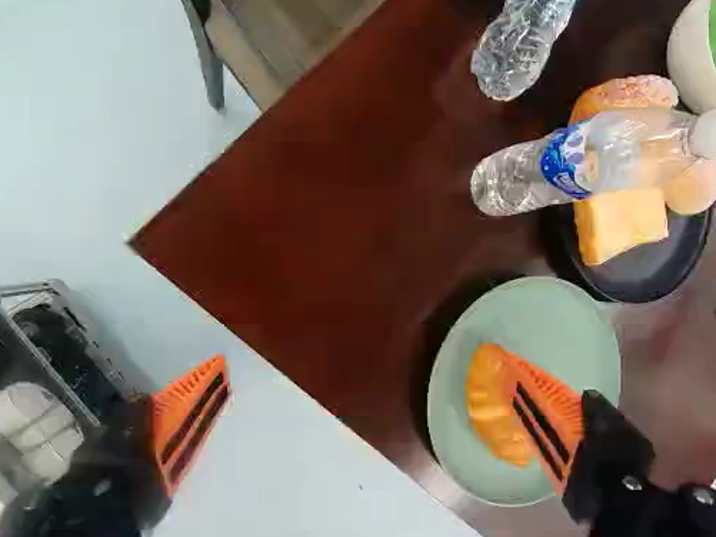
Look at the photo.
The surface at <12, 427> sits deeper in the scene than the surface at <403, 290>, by 6.8 inches.
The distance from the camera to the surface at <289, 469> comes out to 41.5 inches.
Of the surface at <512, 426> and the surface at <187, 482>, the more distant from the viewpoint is the surface at <187, 482>.
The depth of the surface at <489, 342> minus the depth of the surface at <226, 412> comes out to -25.3 inches.
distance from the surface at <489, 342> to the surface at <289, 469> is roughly 38.1 inches
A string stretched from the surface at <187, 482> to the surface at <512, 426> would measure 41.1 inches.
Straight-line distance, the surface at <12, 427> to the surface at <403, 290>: 25.6 inches.
